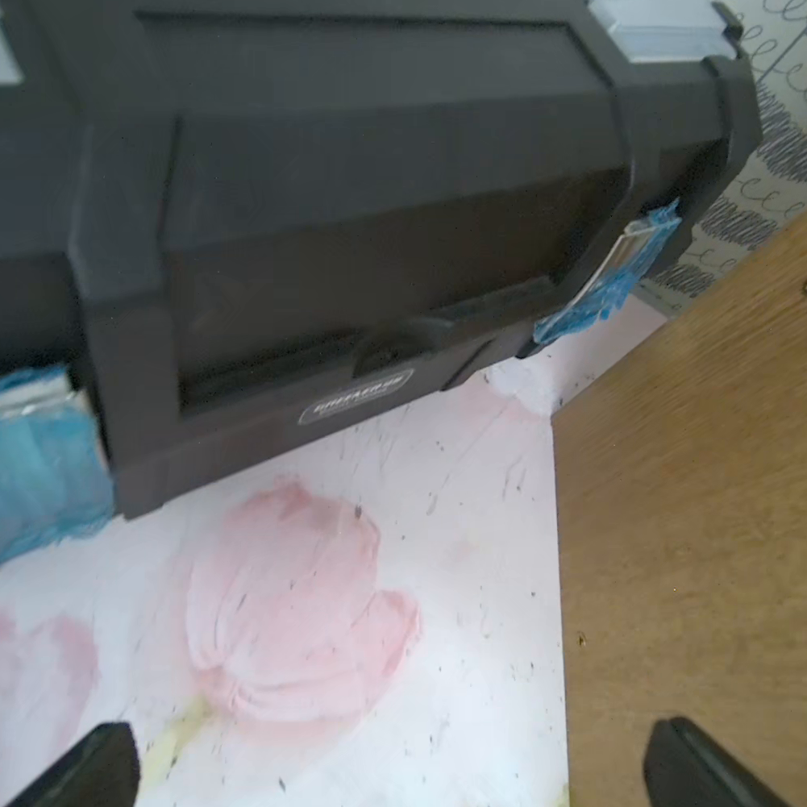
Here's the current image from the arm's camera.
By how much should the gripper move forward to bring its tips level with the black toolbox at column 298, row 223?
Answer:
3.0 in
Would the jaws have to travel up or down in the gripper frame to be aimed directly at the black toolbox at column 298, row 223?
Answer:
Up
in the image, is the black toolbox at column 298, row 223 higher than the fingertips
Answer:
Yes
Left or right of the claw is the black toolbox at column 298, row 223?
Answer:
Left
